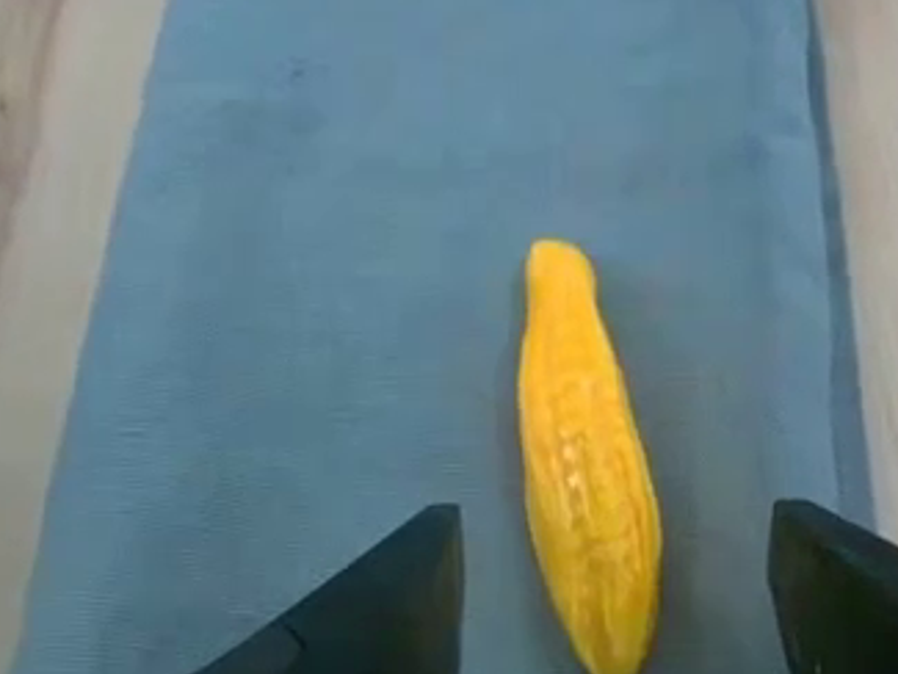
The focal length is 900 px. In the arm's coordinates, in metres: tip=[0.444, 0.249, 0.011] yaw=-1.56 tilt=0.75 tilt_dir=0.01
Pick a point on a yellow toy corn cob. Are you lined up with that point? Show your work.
Yellow toy corn cob: at (589, 484)
Spot straight below the gripper: (616, 545)
Error right in the image ≈ -0.003 m
Error up in the image ≈ 0.008 m
Image right, in the arm's axes = (cos(yaw), sin(yaw)) = (cos(-1.56), sin(-1.56)) = (0.011, -1.000)
Image up, in the arm's axes = (-sin(yaw), cos(yaw)) = (1.000, 0.011)
Move = error right * image right + error up * image up = -0.003 * (0.011, -1.000) + 0.008 * (1.000, 0.011) = (0.008, 0.003) m
Goal = tip + move = (0.444, 0.249) + (0.008, 0.003) = (0.452, 0.252) m
Length of the move = sqrt(0.008^2 + 0.003^2) = 0.009 m
Lined up (within 0.02 m)? 0.009 < 0.02, so yes
